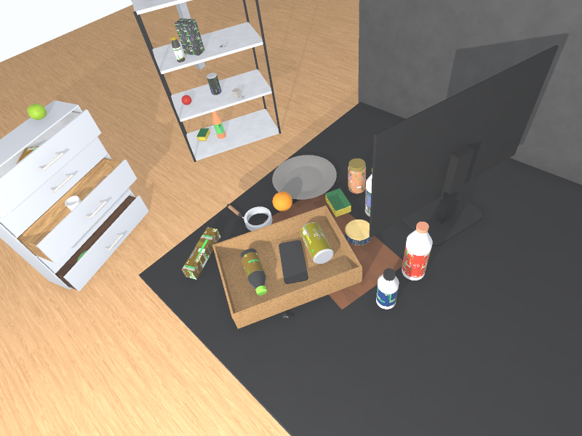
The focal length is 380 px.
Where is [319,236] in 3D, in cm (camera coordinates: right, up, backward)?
(8.5, -5.6, -116.7)

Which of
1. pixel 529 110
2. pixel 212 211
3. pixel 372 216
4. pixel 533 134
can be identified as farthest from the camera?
pixel 212 211

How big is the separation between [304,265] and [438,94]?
0.83 metres

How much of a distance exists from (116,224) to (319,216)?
4.376 ft

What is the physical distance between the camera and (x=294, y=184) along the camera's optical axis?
142.2 centimetres

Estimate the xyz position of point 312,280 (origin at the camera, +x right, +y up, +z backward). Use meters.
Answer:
(0.064, -0.185, -1.145)

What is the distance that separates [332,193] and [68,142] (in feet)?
4.05

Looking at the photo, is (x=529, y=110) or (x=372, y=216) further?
(x=529, y=110)

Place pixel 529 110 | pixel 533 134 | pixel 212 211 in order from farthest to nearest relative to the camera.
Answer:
pixel 212 211
pixel 533 134
pixel 529 110

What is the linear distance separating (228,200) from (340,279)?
1.34 meters

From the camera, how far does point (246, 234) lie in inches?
47.20

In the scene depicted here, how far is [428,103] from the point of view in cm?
148.1

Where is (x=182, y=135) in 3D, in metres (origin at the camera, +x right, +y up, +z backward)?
(-0.785, 0.596, -2.777)

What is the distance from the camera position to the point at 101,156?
6.431 ft

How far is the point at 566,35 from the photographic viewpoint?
3.416 feet

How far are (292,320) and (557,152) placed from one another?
1.01m

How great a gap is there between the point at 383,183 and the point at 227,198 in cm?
147.2

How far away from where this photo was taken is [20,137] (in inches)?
65.45

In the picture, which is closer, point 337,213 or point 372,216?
point 372,216

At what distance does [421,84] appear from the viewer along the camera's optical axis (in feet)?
4.76

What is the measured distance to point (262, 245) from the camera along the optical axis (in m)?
1.25

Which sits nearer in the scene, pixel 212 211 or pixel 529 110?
pixel 529 110

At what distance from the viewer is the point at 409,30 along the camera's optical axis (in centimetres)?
134.8
